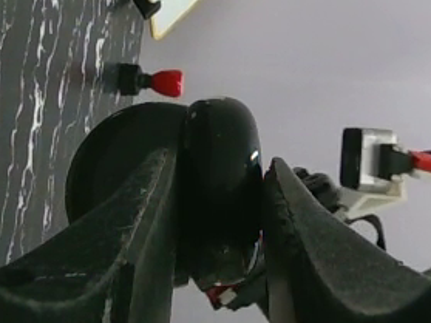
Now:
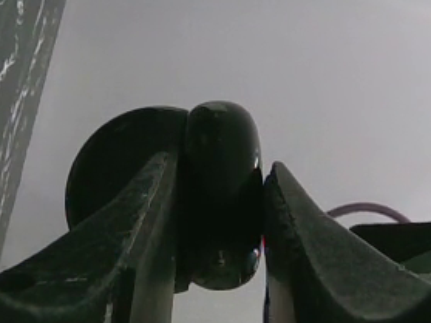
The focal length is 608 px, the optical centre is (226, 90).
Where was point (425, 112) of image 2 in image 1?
out of view
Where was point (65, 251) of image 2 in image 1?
on the gripper
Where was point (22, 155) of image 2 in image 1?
hidden
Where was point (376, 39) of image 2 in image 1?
[403, 122]
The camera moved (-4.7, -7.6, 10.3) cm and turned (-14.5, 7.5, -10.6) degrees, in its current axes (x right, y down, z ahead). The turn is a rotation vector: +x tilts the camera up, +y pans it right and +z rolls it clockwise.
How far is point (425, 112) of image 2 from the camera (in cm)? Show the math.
In image 1: out of view, so can't triangulate
Estimated depth: about 80.5 cm
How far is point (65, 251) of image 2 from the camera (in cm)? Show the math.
In image 1: it moves with the camera, so can't triangulate
Estimated depth: about 8.6 cm
